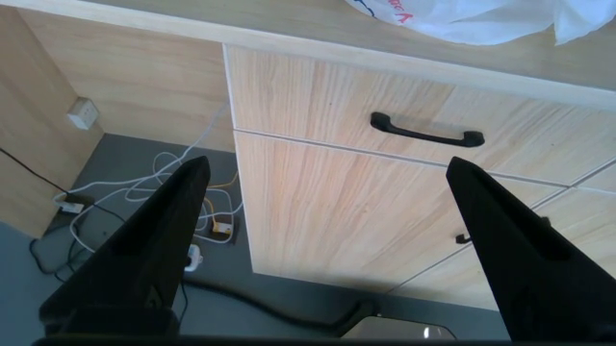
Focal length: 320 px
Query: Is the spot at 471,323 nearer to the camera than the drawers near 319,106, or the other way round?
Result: Pretty sure it's the drawers near 319,106.
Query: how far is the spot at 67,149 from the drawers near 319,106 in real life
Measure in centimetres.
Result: It's about 105.2 centimetres.
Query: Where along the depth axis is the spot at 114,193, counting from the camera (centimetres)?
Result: Somewhere near 109.5 centimetres.
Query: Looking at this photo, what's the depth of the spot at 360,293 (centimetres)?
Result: 104.6 centimetres from the camera.
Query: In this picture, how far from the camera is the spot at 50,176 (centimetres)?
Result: I'd estimate 100.4 centimetres.
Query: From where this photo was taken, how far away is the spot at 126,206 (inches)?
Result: 42.5 inches or so.
